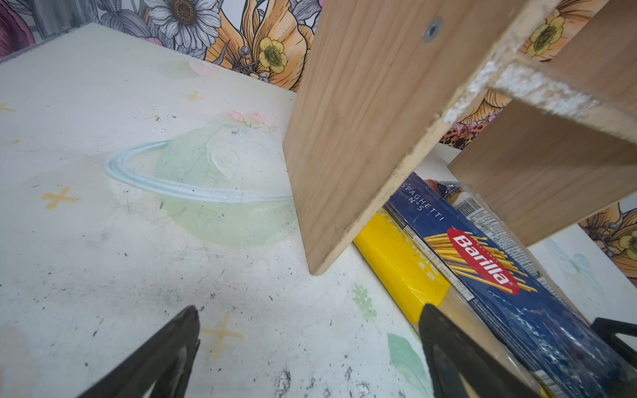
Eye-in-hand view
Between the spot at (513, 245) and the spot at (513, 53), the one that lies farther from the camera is the spot at (513, 245).
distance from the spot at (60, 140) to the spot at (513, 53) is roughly 374 mm
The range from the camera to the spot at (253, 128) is 356 mm.
